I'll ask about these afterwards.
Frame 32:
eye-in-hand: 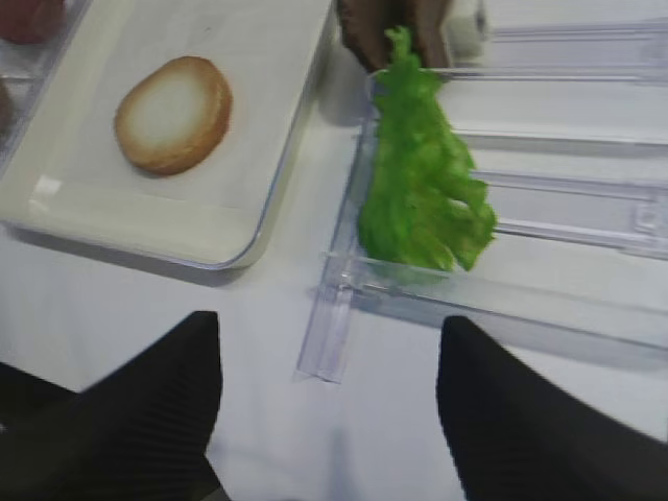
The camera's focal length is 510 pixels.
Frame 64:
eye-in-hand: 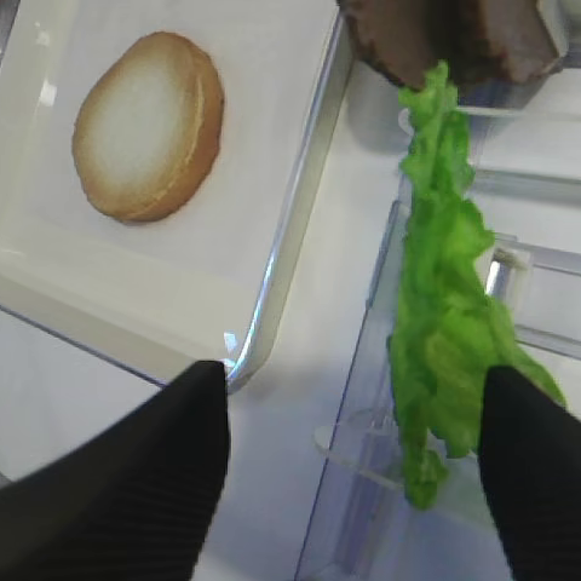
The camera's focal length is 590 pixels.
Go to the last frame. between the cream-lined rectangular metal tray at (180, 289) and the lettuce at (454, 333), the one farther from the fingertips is the cream-lined rectangular metal tray.
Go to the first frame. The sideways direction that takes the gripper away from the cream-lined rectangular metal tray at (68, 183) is right.
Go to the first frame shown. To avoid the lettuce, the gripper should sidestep left.
